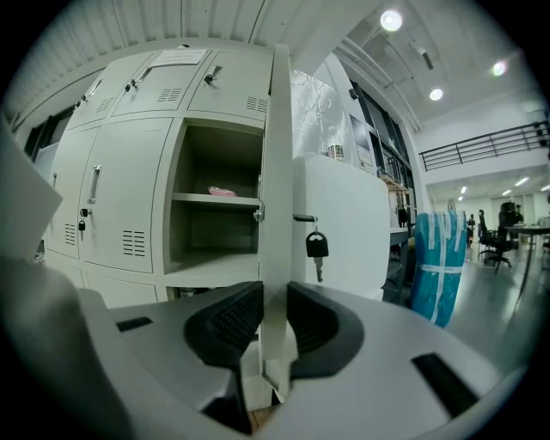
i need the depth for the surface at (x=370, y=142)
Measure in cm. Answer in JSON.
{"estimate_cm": 139.2}

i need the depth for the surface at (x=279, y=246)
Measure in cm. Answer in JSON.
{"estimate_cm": 10.5}

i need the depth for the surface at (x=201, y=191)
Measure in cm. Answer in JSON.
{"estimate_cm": 62.8}

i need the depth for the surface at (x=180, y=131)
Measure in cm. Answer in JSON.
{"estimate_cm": 26.5}

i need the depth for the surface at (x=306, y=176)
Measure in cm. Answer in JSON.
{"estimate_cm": 31.7}

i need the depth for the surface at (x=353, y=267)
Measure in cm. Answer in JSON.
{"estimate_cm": 37.5}

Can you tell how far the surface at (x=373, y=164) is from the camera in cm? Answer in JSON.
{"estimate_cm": 133.7}

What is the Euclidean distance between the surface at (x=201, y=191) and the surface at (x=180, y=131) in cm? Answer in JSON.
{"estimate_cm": 39.7}

